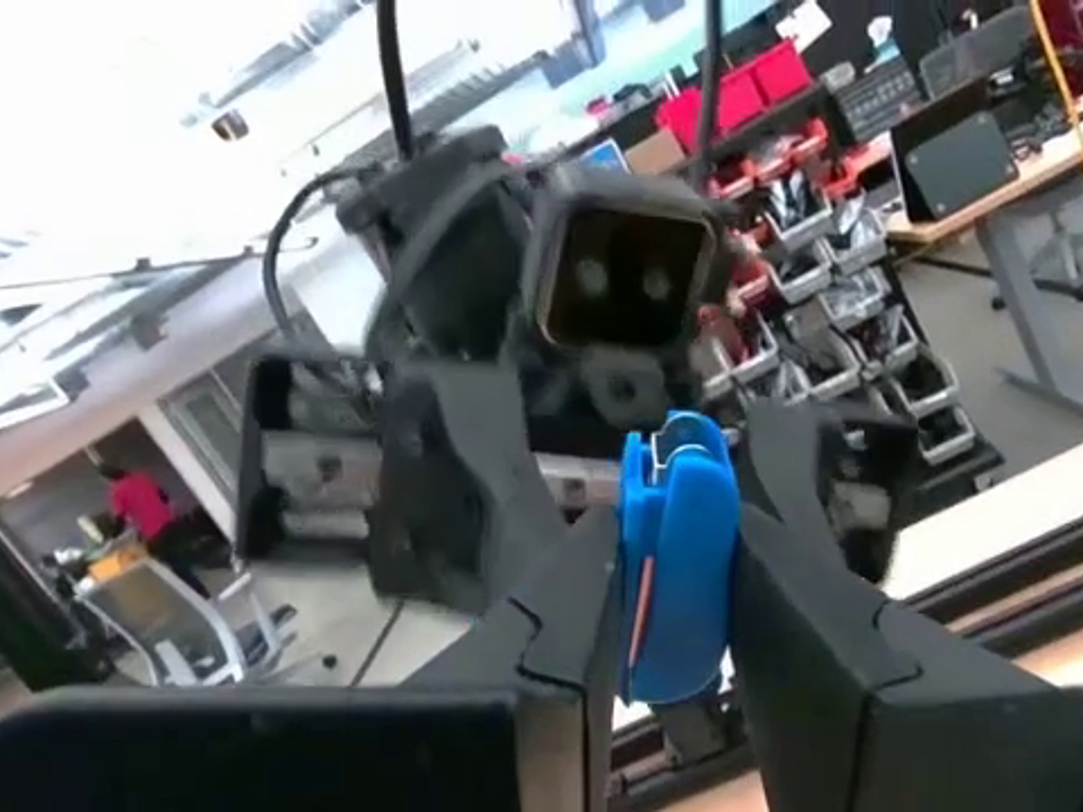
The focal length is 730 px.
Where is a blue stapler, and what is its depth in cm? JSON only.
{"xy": [675, 553], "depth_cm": 9.4}
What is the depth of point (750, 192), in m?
1.93
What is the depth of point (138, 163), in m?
3.96
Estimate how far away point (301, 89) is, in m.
4.20
